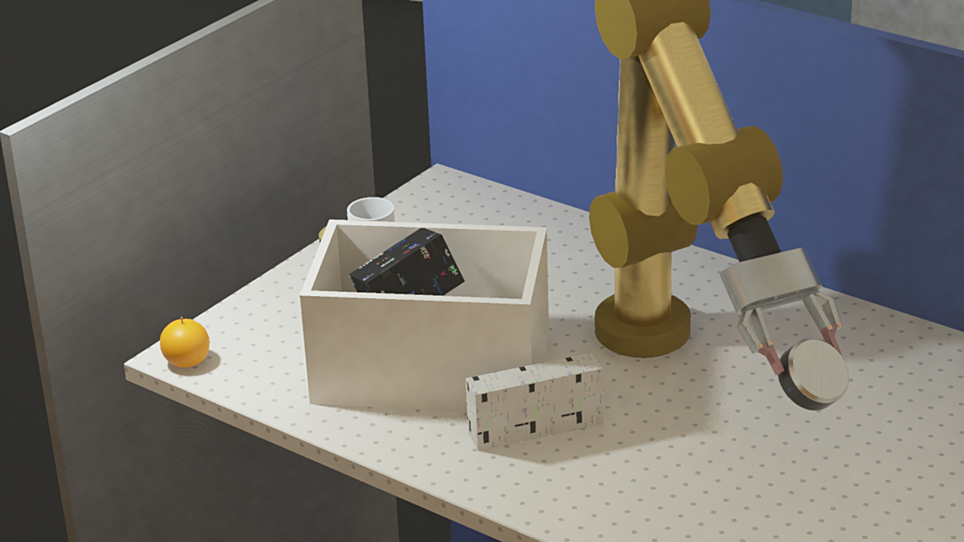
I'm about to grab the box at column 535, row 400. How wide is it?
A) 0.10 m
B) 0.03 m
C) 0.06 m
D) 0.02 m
A)
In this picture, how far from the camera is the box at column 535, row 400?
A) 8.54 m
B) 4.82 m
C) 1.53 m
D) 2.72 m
D)
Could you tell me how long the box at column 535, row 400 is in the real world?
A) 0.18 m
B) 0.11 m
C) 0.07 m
A)
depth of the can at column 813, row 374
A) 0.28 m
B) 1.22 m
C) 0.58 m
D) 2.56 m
D)
